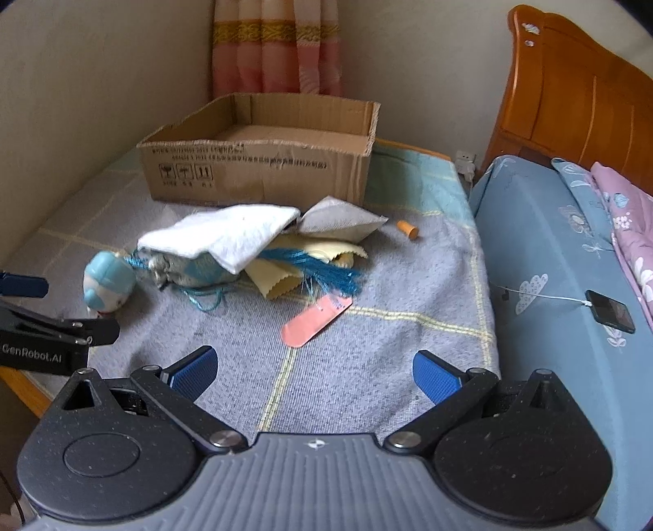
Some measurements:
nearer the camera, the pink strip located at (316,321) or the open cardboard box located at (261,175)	the pink strip
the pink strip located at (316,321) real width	2.1 cm
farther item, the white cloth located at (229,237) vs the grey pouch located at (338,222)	the grey pouch
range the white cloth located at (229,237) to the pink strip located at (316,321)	8.9 cm
